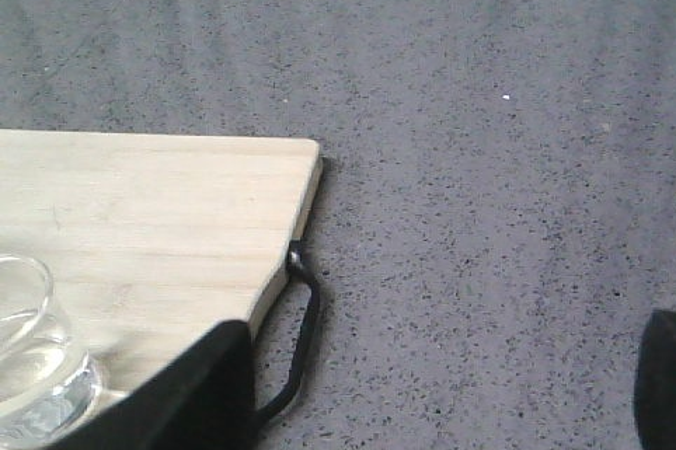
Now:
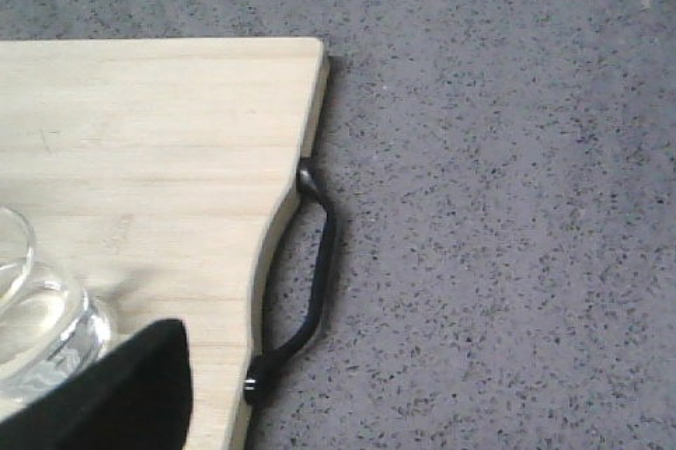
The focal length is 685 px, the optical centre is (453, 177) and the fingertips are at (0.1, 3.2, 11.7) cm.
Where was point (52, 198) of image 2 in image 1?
[59, 266]
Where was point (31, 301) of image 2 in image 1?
[31, 353]
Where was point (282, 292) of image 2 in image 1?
[264, 362]
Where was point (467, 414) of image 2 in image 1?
out of view
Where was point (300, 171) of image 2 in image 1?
[290, 252]
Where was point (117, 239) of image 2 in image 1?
[115, 304]
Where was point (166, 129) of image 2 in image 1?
[169, 211]
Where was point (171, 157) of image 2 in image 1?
[172, 235]
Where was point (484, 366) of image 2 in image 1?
[451, 436]
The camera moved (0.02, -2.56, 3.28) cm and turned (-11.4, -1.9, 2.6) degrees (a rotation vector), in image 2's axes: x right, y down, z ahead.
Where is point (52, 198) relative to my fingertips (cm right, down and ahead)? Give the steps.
In image 1: (59, 266)
Lens distortion: small
Without the rotation = (59, 266) rotated by (11.4, 1.9, -2.6) degrees = (93, 146)
Parallax in y = 146 - 198 = -52 px
Pixels from centre = 146 - 177 = -31 px
Depth = (focal length · move down - pixels from centre · move ahead) / parallax = (685 · (-2.56) - (-31) · 3.28) / (-52) = (-1753.6 - (-101.68)) / (-52) = -1651.92 / (-52) = 31.8 cm
Right of the camera ≈ -18.5 cm
Down from the camera ≈ 1.0 cm
From the fingertips = (right, down, depth) - fingertips = (-18.5, 1.0, 31.8) - (0.1, 3.2, 11.7) = (-18.6, -2.2, 20.1) cm
If I closed now, would that point be between the fingertips? no
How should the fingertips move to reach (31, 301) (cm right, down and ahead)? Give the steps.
In image 1: (31, 353)
Lens distortion: small
Without the rotation = (31, 353) rotated by (11.4, 1.9, -2.6) degrees = (80, 228)
Parallax in y = 228 - 301 = -73 px
Pixels from centre = 228 - 177 = 51 px
Depth = (focal length · move down - pixels from centre · move ahead) / parallax = (685 · (-2.56) - 51 · 3.28) / (-73) = (-1753.6 - 167.28) / (-73) = -1920.88 / (-73) = 26.3 cm
Right of the camera ≈ -16.0 cm
Down from the camera ≈ 4.7 cm
From the fingertips = (right, down, depth) - fingertips = (-16.0, 4.7, 26.3) - (0.1, 3.2, 11.7) = (-16.1, 1.5, 14.6) cm
If I closed now, would that point be between the fingertips? no
